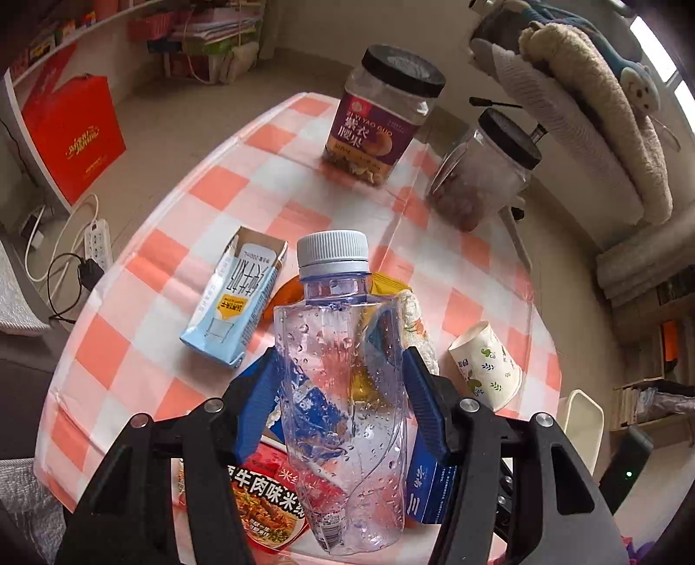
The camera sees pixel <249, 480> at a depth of 14.7 cm.
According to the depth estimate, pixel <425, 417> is 8.2 cm from the camera.
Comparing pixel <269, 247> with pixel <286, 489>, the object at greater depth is pixel <269, 247>.
